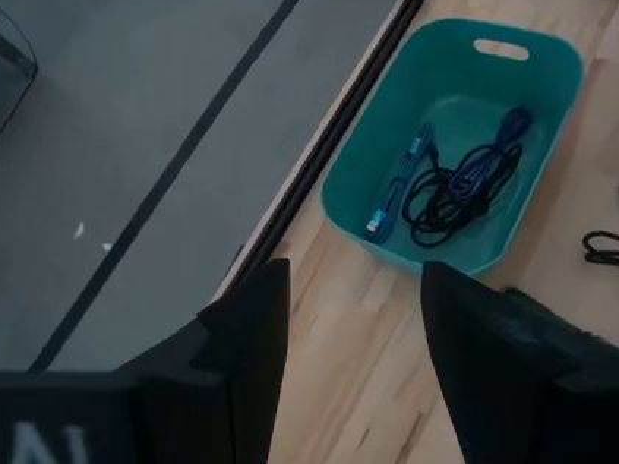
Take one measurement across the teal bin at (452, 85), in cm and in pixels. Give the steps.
Real span ≈ 21.1 cm
Edge pixels: (369, 102), (538, 179)
Apparent span = √((538 − 369)² + (179 − 102)²) = 186 px
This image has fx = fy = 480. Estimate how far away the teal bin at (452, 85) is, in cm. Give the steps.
Distance from the camera = focal length × real span ÷ apparent span = 480 × 21.1 ÷ 186 = 54.5 cm
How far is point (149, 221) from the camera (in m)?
1.765
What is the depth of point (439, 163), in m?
0.583
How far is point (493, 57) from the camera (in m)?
0.544
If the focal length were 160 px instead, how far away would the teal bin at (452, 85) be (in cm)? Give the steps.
Distance from the camera = focal length × real span ÷ apparent span = 160 × 21.1 ÷ 186 = 18.2 cm
